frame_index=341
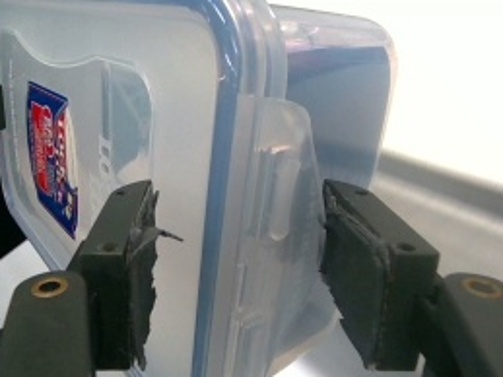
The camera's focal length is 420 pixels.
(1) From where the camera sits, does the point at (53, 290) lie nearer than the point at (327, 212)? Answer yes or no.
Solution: yes
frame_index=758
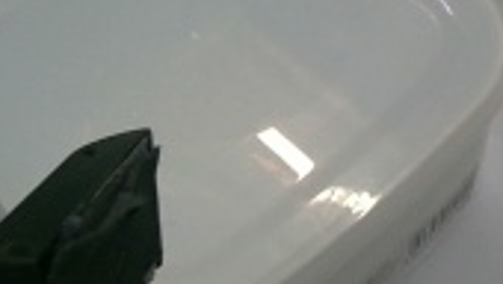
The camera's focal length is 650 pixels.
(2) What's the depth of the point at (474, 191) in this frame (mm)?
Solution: about 184 millimeters
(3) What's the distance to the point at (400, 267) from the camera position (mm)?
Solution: about 173 millimeters
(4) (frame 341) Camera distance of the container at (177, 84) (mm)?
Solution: about 89 millimeters
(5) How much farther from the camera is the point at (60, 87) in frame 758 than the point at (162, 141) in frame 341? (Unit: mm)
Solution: 56 millimeters
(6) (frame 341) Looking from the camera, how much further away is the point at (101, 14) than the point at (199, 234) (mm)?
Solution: about 28 millimeters
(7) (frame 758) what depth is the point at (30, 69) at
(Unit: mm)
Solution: about 157 millimeters
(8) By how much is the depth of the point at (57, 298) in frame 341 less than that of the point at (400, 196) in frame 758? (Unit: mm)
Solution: 60 millimeters
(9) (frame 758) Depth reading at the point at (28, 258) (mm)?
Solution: about 67 millimeters
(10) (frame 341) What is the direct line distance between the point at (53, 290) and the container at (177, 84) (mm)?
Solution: about 48 millimeters
